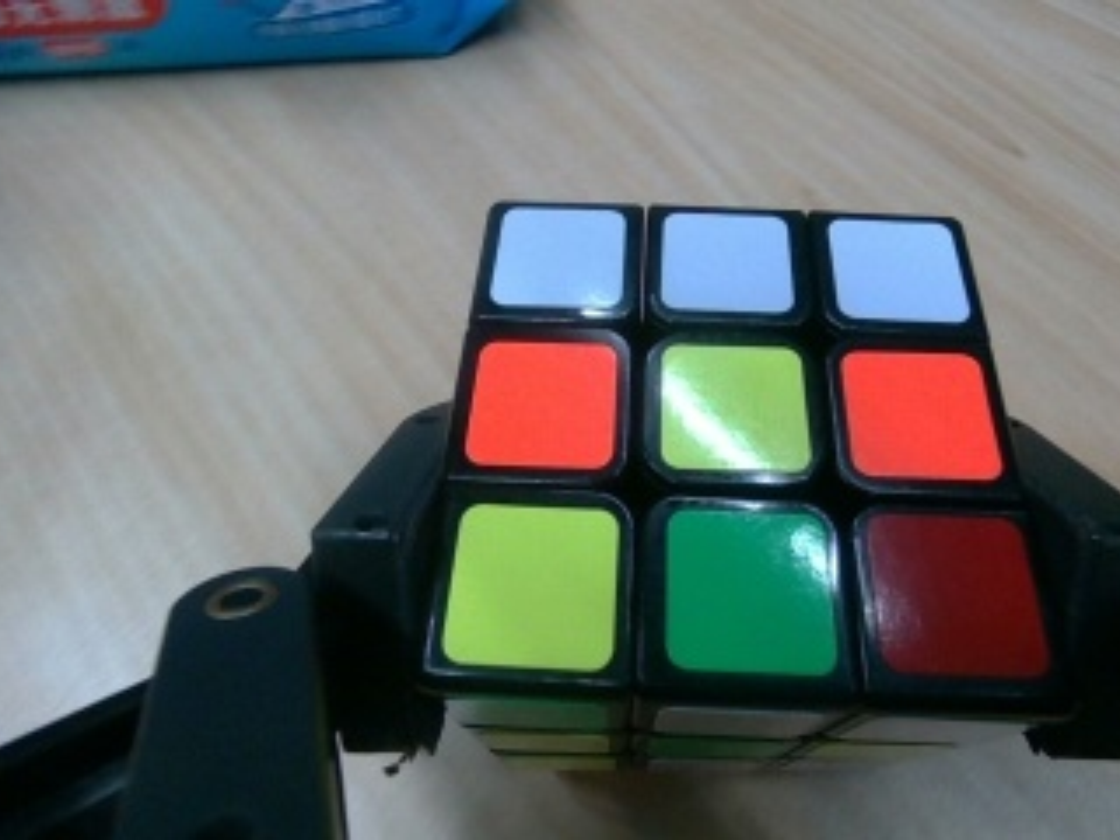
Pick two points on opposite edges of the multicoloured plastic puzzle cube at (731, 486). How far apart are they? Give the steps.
Real span ≈ 5.6 cm
Edges: (446, 486), (1016, 486)
Apparent span = 1016 − 446 = 570 px
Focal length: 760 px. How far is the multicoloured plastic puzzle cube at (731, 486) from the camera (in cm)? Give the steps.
Distance = focal length × real span ÷ apparent span = 760 × 5.6 ÷ 570 = 7.5 cm
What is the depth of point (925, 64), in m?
0.214
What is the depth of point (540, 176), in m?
0.185
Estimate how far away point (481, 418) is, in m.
0.078
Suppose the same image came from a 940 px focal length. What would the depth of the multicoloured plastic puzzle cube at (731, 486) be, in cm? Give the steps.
Distance = focal length × real span ÷ apparent span = 940 × 5.6 ÷ 570 = 9.2 cm
